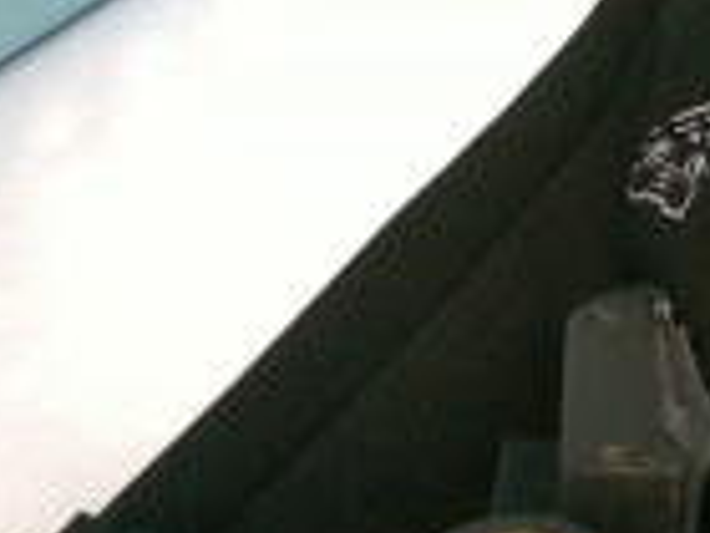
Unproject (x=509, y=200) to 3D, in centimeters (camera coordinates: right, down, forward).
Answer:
(1.7, -0.7, 11.8)

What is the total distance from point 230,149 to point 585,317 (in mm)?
68

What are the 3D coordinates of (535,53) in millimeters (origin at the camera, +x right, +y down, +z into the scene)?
(24, -28, 143)

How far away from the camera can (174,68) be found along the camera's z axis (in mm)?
157

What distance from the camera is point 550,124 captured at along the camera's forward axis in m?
0.12

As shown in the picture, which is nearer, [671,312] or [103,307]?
[671,312]

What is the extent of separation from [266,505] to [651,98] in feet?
0.19

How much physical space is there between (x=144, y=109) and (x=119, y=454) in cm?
4.7

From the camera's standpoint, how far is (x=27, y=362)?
141mm

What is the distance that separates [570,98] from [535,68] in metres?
0.02

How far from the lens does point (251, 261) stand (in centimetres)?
14.0

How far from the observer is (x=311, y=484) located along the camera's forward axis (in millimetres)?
103

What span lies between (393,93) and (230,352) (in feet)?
0.13

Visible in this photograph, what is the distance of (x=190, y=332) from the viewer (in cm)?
13.7

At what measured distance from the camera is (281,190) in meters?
0.14

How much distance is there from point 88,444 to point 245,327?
0.070 feet

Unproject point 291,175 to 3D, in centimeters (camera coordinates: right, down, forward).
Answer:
(-0.7, -1.1, 14.5)

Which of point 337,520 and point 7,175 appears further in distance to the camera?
point 7,175

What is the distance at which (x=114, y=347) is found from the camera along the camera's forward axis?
13.9 centimetres

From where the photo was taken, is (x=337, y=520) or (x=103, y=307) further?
(x=103, y=307)

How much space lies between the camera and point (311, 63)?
152mm
